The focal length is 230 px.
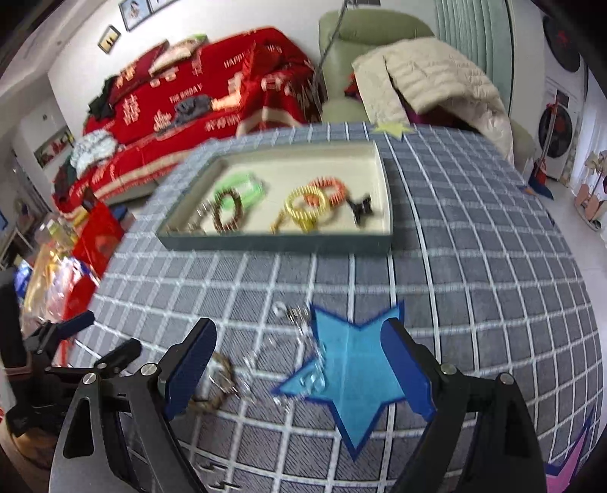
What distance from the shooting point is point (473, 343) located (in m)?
0.153

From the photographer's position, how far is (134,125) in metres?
1.427

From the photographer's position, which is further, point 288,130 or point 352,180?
point 288,130

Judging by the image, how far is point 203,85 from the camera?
122.8cm

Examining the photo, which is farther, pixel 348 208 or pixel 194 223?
pixel 194 223

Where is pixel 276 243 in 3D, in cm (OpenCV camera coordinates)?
(-2.1, -1.6, 23.9)

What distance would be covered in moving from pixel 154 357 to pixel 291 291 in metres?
0.168

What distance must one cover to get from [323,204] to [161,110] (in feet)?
6.257

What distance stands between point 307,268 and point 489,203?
0.285 m

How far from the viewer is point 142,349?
8.22 inches

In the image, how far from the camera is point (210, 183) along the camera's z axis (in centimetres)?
38.0

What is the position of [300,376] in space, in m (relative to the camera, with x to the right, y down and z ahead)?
(0.003, 0.095, 0.173)

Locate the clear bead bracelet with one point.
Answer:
[304,364]

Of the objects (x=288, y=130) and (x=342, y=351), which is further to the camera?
(x=288, y=130)

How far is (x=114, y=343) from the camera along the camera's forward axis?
0.714 feet

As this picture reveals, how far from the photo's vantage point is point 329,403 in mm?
155

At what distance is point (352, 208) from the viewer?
0.266 meters

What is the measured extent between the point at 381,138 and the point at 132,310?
509 millimetres
